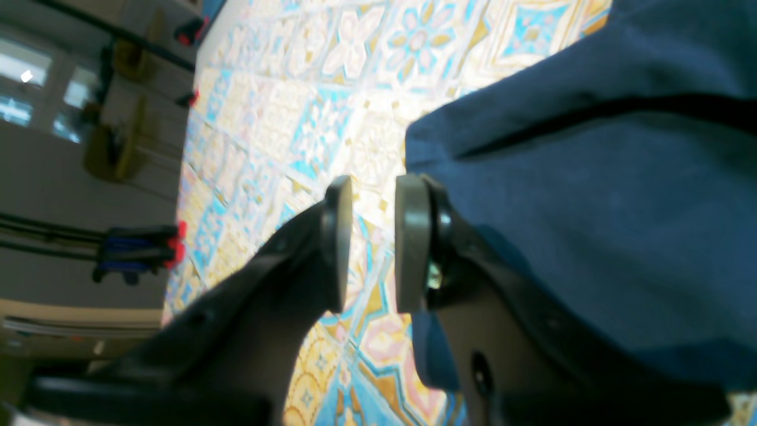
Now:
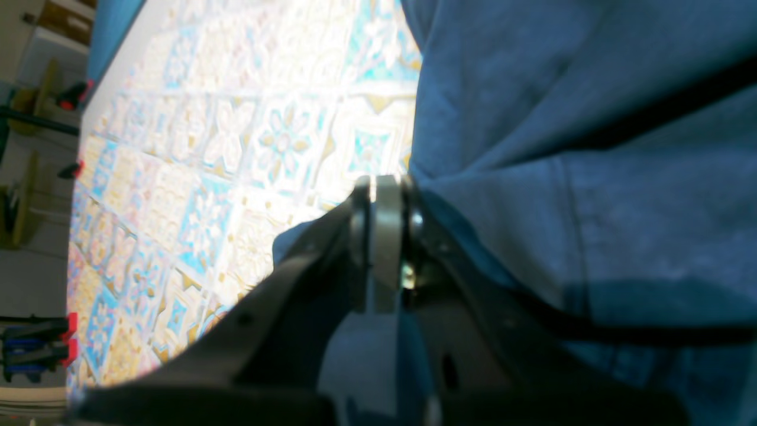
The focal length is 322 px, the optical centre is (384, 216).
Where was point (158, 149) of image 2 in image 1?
[272, 69]
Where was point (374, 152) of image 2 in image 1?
[542, 30]
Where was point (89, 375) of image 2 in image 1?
[193, 274]
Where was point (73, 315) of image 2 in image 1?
[183, 223]
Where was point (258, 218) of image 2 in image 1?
[382, 119]
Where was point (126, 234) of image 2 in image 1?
[237, 150]
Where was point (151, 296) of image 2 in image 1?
[260, 202]
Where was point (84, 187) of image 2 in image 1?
[199, 114]
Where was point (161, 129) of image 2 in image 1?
[276, 50]
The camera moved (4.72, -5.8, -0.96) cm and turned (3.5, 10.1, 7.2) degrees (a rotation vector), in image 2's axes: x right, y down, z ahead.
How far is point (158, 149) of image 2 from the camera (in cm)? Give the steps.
Same point in image 1: (272, 69)
Lens distortion: small
With the camera's turn undone = (272, 69) rotated by (-3.5, -10.1, -7.2) degrees = (189, 100)
Disparity in y = 100 - 149 = -49 px
Pixels from centre = 100 - 216 = -116 px
Depth = (focal length × move down - pixels from centre × move ahead) / disparity = (322 × (-5.8) - (-116) × (-0.96)) / (-49) = (-1867.6 - 111.36) / (-49) = -1978.96 / (-49) = 40.4 cm
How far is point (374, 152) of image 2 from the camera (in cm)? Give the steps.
Same point in image 1: (542, 30)
Lens distortion: small
With the camera's turn undone = (542, 30) rotated by (-3.5, -10.1, -7.2) degrees = (452, 52)
Disparity in y = 52 - 152 = -100 px
Pixels from centre = 52 - 216 = -164 px
Depth = (focal length × move down - pixels from centre × move ahead) / disparity = (322 × (-5.8) - (-164) × (-0.96)) / (-100) = (-1867.6 - 157.44) / (-100) = -2025.04 / (-100) = 20.3 cm
